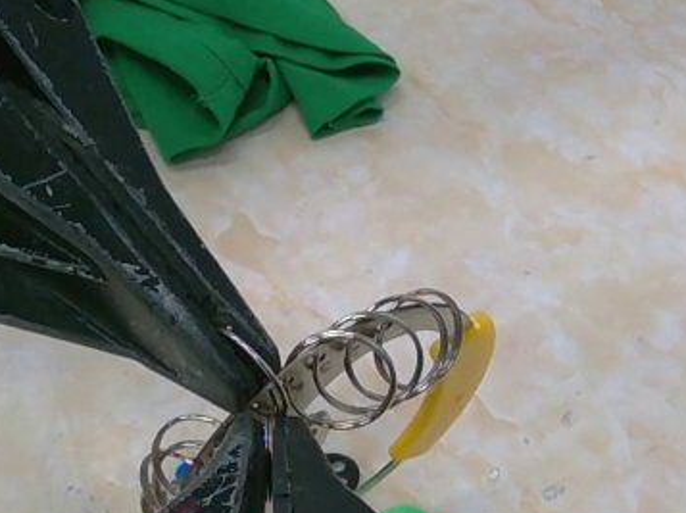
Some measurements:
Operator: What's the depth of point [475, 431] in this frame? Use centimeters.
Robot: 32.8
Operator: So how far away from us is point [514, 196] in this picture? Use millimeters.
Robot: 427
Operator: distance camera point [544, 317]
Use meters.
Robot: 0.373
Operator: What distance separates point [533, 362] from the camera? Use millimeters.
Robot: 356
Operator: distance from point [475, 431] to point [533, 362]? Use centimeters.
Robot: 4.9
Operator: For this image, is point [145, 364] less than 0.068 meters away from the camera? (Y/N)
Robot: N
